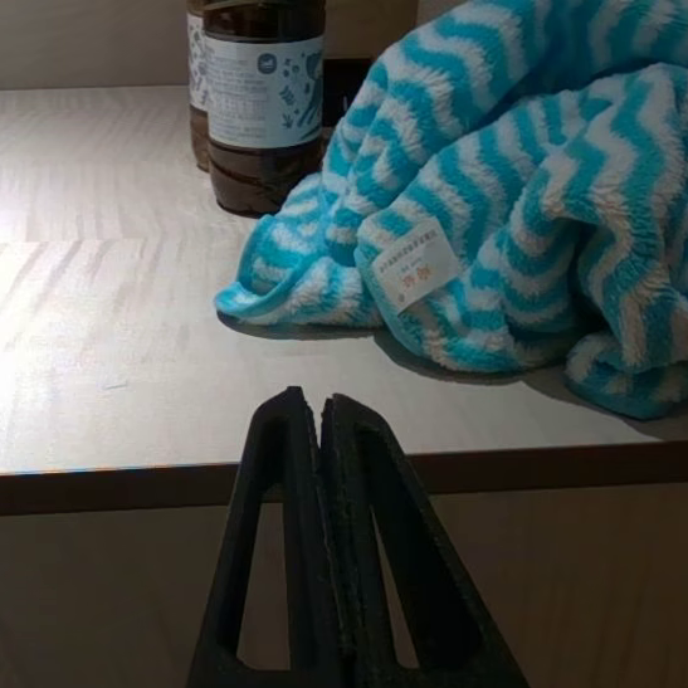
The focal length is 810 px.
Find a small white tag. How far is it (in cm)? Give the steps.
Pixel: (418, 271)
Endpoints: (380, 286), (449, 244)
Span in pixels = √((449 − 380)² + (286 − 244)²) = 81 px
True span ≈ 3.0 cm
Distance from the camera = focal length × true span / span in pixels = 810 × 3.0 / 81 = 30.0 cm
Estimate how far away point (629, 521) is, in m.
0.317
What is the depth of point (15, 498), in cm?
28.9
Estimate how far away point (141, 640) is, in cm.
33.9
